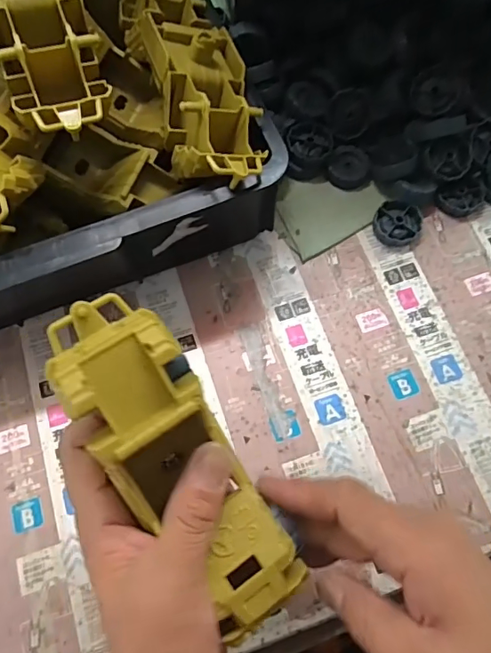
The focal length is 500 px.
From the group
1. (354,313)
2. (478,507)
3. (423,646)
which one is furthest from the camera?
(354,313)

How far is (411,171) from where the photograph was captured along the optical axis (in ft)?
1.349

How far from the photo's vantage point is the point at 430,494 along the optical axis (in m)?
0.349

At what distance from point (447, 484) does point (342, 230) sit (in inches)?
8.43

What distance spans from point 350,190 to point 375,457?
0.227 metres

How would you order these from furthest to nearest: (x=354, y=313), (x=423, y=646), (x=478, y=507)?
(x=354, y=313) → (x=478, y=507) → (x=423, y=646)

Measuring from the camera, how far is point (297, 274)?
40.9 cm

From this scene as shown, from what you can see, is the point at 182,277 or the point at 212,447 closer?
the point at 212,447

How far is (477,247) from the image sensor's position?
41.3 centimetres

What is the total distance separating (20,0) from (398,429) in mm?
361

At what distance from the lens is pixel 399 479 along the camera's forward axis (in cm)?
35.3

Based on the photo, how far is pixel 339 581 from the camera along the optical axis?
24.4 cm

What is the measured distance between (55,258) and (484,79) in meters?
0.405

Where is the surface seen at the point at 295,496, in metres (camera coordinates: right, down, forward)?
(0.026, 0.086, 0.252)

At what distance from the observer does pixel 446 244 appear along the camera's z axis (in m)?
0.416

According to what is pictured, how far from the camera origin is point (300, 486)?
0.253 meters

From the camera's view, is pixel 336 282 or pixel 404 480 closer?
pixel 404 480

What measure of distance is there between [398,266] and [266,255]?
4.33 inches

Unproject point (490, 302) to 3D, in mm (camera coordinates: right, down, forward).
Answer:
(197, -19, 398)

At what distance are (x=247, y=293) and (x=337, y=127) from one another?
0.536 ft

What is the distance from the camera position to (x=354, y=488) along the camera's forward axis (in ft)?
0.786

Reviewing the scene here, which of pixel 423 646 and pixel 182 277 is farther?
pixel 182 277

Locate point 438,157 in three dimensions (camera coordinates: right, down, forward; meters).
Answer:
(0.160, -0.140, 0.408)
